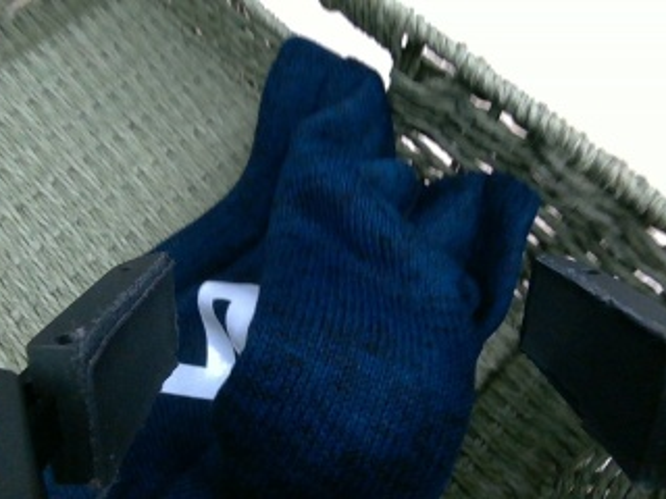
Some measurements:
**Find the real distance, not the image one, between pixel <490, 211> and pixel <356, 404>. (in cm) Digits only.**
6.3

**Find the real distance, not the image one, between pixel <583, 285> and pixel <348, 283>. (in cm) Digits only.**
5.9

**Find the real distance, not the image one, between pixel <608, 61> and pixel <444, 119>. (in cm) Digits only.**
18.8

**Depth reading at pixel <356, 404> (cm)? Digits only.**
11.3

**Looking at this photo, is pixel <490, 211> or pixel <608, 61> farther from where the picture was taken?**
pixel <608, 61>

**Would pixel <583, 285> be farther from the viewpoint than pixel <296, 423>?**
No

